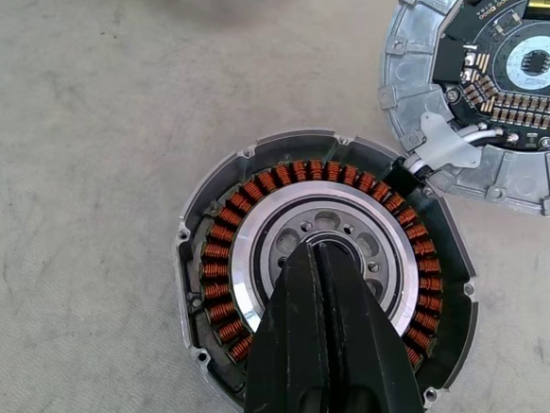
Give the depth of the motor housing at pixel (222, 248) relative to the camera. No need to be exact. -> That's 11 cm.
ok so the point at (447, 281) and the point at (488, 250), which one is further away from the camera in this shot -> The point at (488, 250) is deeper.
Report the depth value at the lid at pixel (507, 78). No need to be exact. -> Roughly 12 cm from the viewpoint.
